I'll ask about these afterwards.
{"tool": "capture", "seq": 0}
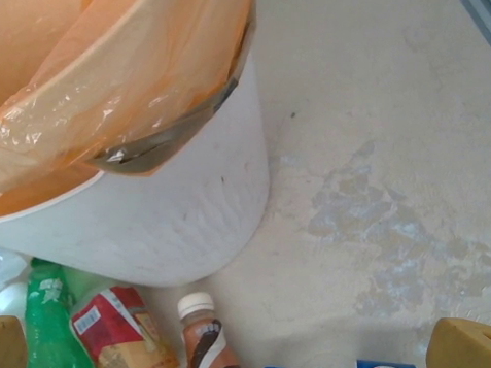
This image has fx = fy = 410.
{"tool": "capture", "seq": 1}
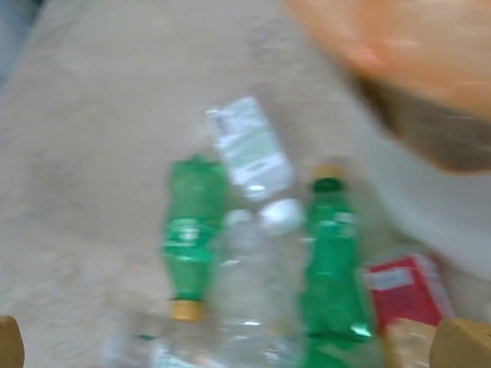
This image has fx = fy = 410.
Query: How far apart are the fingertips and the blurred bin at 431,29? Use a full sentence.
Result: Measured from the fingertips, the blurred bin at 431,29 is 8.7cm away.
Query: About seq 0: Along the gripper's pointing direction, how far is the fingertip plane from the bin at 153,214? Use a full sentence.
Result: The fingertips would draw even with the bin at 153,214 after a forward move of 13.2cm.
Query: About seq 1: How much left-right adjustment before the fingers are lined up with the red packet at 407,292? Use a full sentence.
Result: The left/right displacement of the red packet at 407,292 relative to the tool tip is 12.7cm right.
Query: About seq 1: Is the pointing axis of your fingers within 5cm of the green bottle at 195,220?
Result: No.
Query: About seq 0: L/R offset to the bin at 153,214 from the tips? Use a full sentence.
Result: To be in line with the bin at 153,214, the fingertips should slide 4.2cm left.
